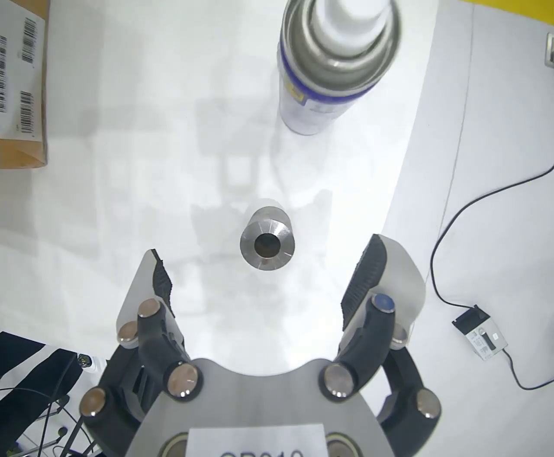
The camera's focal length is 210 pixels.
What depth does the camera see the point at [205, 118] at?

17 cm

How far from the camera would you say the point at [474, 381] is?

91 cm

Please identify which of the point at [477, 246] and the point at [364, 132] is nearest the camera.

the point at [364, 132]

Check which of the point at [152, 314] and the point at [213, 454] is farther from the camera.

the point at [152, 314]

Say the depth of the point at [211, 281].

21 cm

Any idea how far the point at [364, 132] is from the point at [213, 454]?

20 cm

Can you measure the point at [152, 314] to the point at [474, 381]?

152 cm

